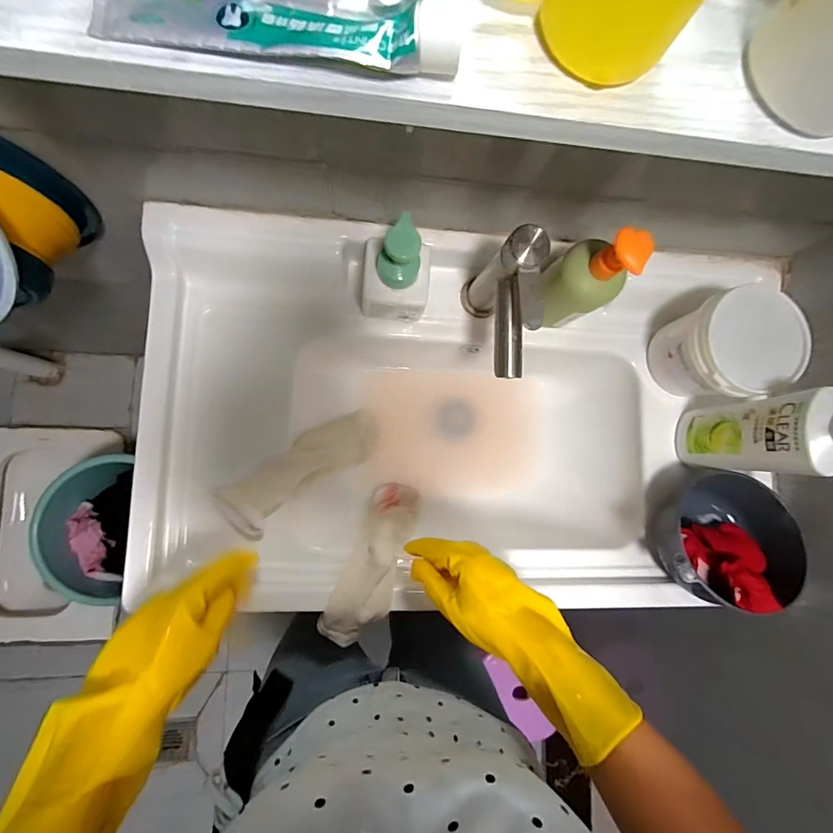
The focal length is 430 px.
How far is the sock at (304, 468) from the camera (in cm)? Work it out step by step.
Edges: (227, 522), (374, 423)
Real size ≈ 23.7 cm
Apparent size = √((374 − 227)² + (522 − 423)²) = 177 px
Depth = focal length × real size / apparent size = 430 × 23.7 / 177 = 57.6 cm
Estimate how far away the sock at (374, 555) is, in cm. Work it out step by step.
Edges: (409, 486), (340, 646)
Real size ≈ 23.0 cm
Apparent size = √((409 − 340)² + (646 − 486)²) = 174 px
Depth = focal length × real size / apparent size = 430 × 23.0 / 174 = 56.8 cm
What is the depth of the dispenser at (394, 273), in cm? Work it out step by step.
Edges: (404, 212), (395, 320)
Real size ≈ 12.3 cm
Apparent size = √((404 − 395)² + (320 − 212)²) = 108 px
Depth = focal length × real size / apparent size = 430 × 12.3 / 108 = 49.0 cm
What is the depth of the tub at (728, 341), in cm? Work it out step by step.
Edges: (647, 344), (812, 344)
Real size ≈ 20.9 cm
Apparent size = 812 − 647 = 165 px
Depth = focal length × real size / apparent size = 430 × 20.9 / 165 = 54.5 cm
